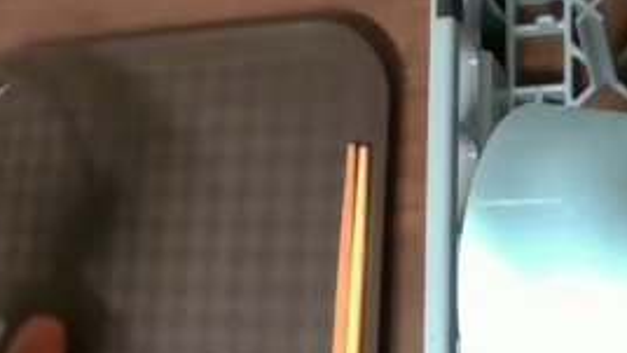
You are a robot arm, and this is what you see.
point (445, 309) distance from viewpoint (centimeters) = 26
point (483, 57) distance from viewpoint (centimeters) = 31
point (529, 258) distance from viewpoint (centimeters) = 18
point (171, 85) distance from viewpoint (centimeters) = 46
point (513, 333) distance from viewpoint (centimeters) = 18
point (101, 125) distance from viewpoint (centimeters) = 47
